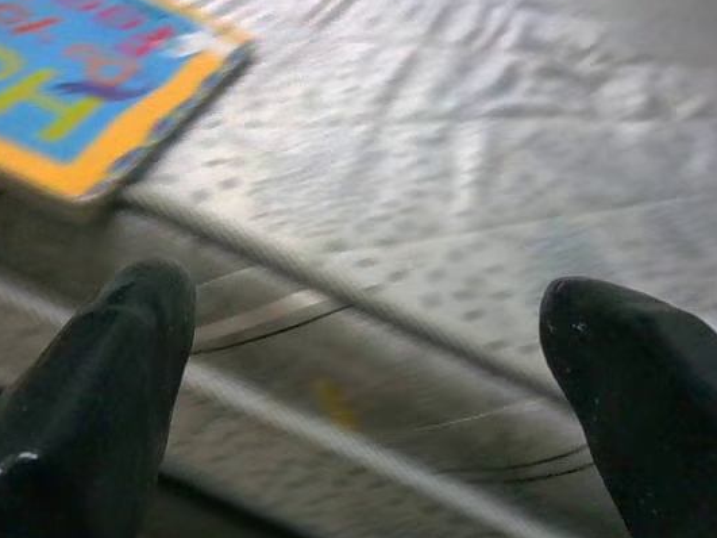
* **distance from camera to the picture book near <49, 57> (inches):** 10.1
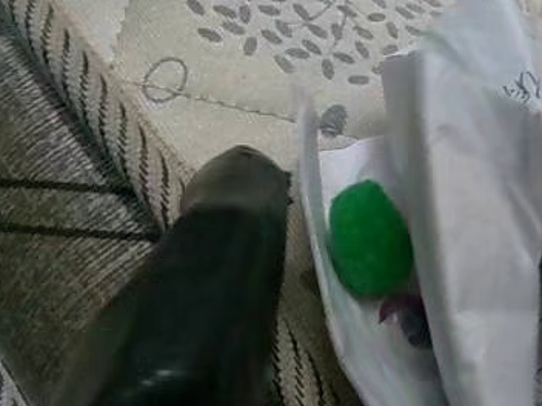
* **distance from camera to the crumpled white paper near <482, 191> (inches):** 3.3
